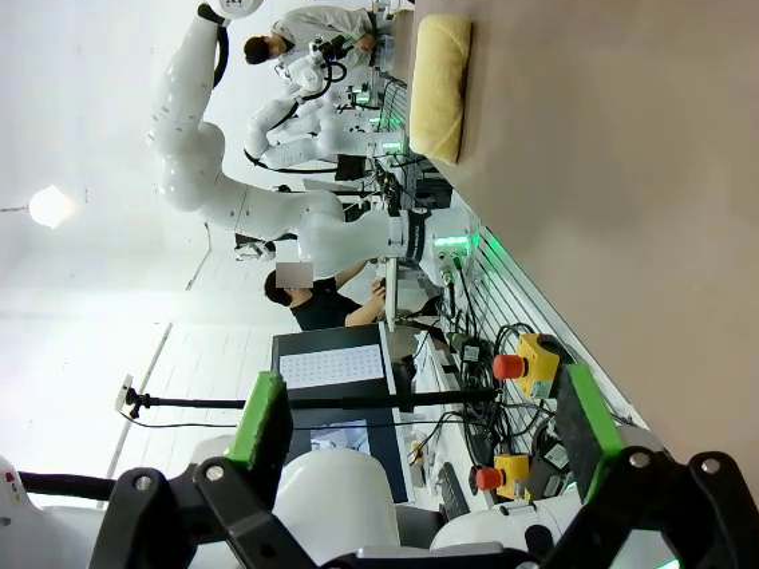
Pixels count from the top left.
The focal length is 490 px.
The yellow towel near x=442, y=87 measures 8 cm across.
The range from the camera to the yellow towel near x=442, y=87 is 67 cm.
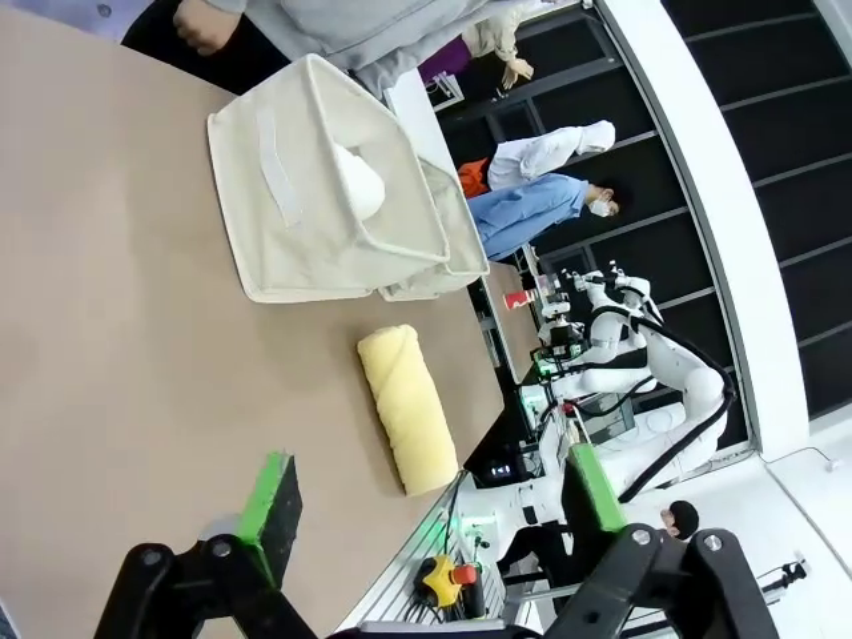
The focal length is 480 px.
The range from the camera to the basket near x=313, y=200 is 42 cm.
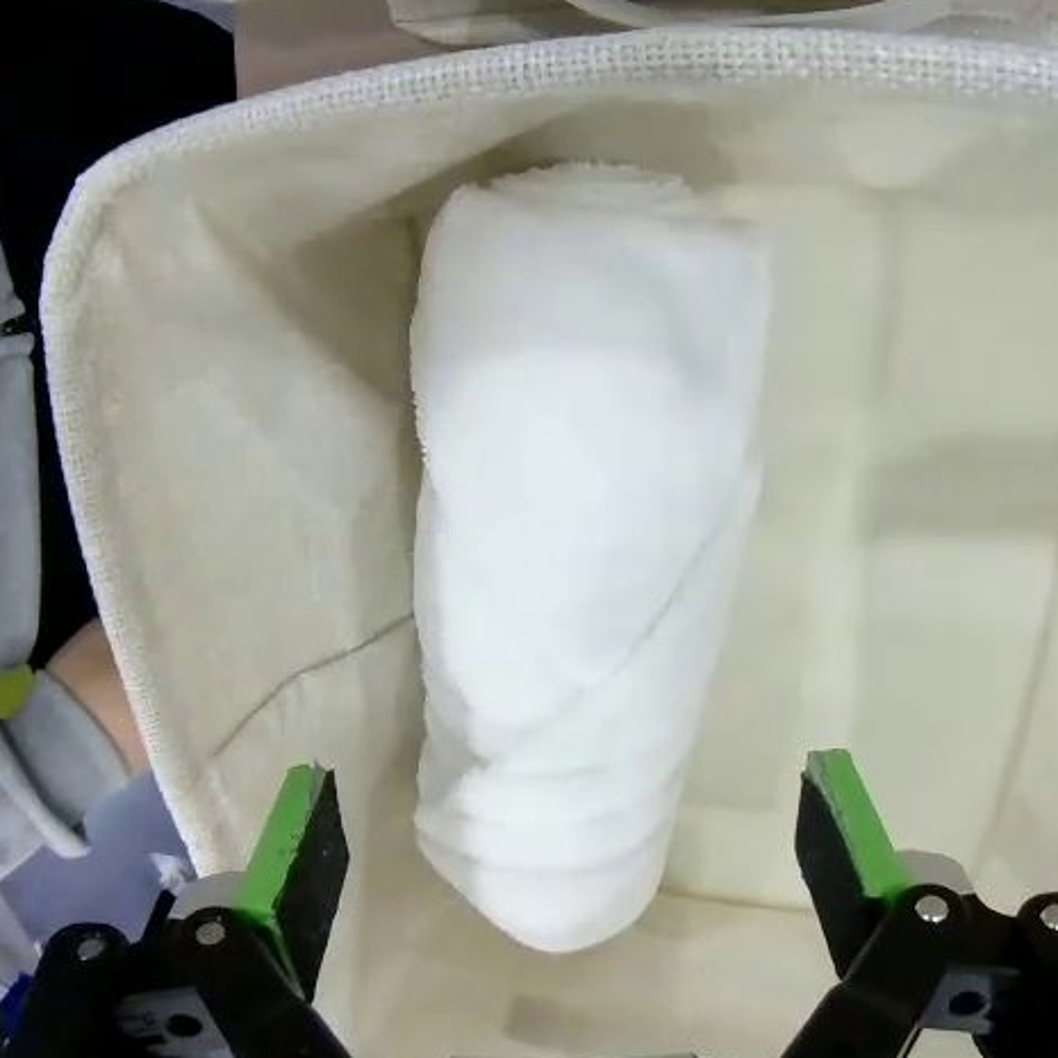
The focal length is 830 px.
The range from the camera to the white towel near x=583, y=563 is 19 cm.
